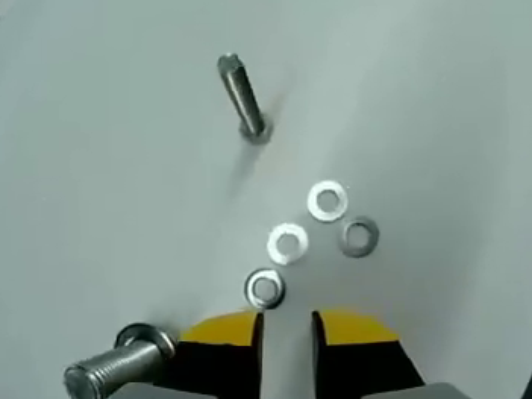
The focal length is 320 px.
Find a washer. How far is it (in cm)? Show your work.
Pixel: (328, 187)
Opposite edges: (328, 181), (328, 222)
Apparent size = 222 - 181 = 41 px
True size ≈ 2.0 cm
Depth = focal length * true size / apparent size = 320 * 2.0 / 41 = 15.6 cm
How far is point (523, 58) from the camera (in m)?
0.167
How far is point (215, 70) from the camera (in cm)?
18.3
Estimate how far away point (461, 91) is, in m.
0.164
